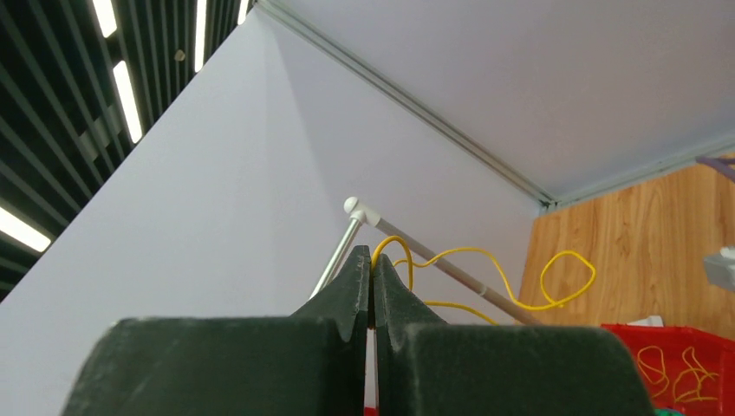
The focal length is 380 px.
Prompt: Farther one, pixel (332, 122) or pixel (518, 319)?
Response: pixel (332, 122)

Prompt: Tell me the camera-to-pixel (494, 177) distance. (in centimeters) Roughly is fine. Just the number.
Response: 107

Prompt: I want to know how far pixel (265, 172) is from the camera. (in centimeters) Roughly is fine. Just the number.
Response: 79

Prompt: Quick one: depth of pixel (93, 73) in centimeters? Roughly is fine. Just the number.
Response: 227

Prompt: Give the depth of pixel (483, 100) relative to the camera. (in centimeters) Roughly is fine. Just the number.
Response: 91

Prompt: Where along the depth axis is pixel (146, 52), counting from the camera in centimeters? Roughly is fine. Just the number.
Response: 255

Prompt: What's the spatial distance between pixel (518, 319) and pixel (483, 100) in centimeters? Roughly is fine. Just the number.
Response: 52

